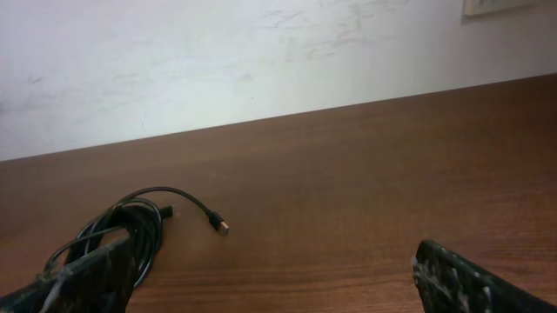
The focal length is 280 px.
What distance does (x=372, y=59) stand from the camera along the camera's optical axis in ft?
1.839

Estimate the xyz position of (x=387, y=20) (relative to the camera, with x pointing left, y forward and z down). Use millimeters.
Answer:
(-209, 524, -252)

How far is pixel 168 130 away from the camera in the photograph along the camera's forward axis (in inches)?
25.70

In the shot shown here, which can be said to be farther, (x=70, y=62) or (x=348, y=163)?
(x=70, y=62)

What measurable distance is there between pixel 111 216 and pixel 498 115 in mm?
603

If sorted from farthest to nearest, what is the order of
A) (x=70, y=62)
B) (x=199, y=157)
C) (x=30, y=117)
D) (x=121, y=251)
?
(x=30, y=117)
(x=70, y=62)
(x=199, y=157)
(x=121, y=251)

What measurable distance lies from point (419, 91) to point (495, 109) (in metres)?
0.144

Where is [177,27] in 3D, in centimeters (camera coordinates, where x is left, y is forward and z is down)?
(18.8, 54.0, -24.6)

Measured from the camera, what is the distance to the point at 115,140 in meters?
0.671

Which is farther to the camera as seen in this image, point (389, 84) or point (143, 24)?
point (389, 84)

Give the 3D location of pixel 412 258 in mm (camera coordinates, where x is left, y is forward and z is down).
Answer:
(-133, 272, 100)

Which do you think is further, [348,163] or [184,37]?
[184,37]

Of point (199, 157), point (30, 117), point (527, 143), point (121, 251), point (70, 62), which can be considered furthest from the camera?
point (30, 117)

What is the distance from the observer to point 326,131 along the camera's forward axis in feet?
1.735

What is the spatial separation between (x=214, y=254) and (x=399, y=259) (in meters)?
0.198

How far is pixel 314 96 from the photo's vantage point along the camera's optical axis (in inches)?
23.75

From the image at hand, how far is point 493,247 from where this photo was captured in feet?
0.875

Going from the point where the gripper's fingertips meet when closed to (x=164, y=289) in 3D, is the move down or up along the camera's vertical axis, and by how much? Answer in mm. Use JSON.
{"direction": "down", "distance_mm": 106}

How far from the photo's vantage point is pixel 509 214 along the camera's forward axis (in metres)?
0.295

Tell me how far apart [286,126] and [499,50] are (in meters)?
0.440

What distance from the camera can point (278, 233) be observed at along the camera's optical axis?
33.3cm

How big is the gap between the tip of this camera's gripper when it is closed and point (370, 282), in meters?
0.205

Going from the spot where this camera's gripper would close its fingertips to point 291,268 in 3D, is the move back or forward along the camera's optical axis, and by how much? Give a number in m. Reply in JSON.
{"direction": "forward", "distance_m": 0.194}

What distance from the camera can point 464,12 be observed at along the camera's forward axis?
51.3cm

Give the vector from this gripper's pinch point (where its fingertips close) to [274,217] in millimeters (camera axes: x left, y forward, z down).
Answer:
(2, 263, 44)

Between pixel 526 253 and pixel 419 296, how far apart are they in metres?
0.112

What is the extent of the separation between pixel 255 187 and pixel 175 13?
0.369 metres
